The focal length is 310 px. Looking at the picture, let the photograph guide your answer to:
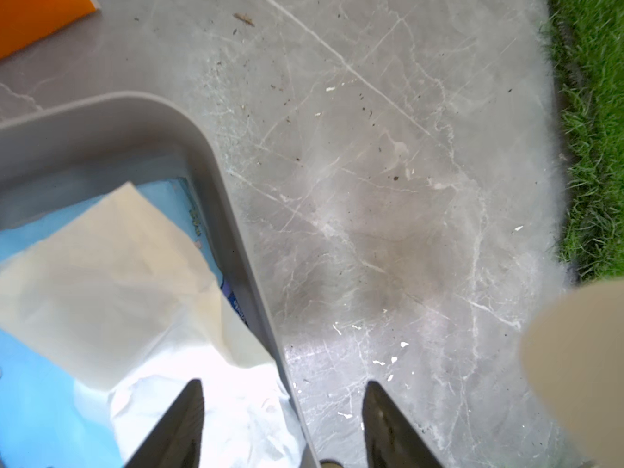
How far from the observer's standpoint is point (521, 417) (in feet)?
0.970

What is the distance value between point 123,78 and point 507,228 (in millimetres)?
286

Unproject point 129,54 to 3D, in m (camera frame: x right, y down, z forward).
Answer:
(-0.099, -0.091, 0.154)

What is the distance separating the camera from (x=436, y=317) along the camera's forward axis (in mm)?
250

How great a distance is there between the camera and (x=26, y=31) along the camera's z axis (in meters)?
0.125

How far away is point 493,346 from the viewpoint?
0.274 metres

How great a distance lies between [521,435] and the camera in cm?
29.9

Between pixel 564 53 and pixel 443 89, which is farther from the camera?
pixel 564 53

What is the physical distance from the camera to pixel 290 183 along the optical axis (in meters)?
0.196

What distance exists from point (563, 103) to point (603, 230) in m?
0.100

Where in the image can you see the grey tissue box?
(236,240)

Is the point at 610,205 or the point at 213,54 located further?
the point at 610,205

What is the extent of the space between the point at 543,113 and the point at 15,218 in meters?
0.362

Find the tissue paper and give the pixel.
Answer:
(120, 289)

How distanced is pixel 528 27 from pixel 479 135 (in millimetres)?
85

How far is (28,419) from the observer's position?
111 mm

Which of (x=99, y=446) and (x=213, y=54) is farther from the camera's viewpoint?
(x=213, y=54)

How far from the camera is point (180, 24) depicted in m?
0.161

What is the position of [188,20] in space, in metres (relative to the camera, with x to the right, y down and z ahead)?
(-0.070, -0.112, 0.163)
